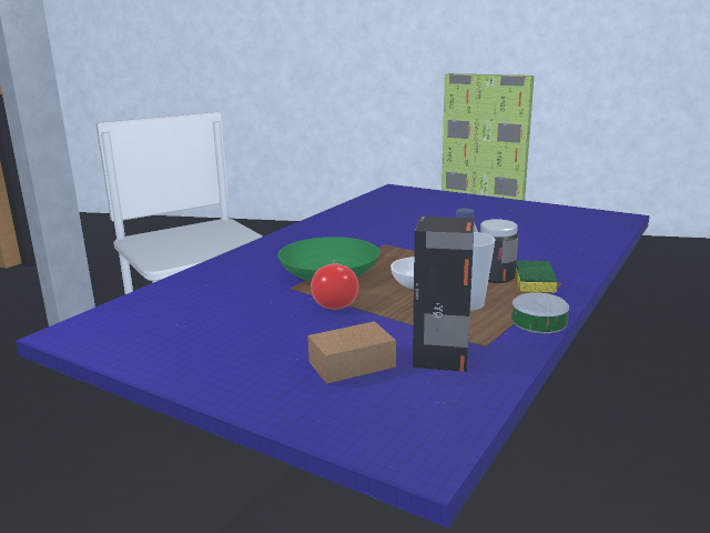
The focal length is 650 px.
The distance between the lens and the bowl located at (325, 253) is 1.29 m.
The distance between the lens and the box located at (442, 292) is 0.85 m.
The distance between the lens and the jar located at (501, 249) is 1.15 m.
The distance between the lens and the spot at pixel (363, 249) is 1.27 m.
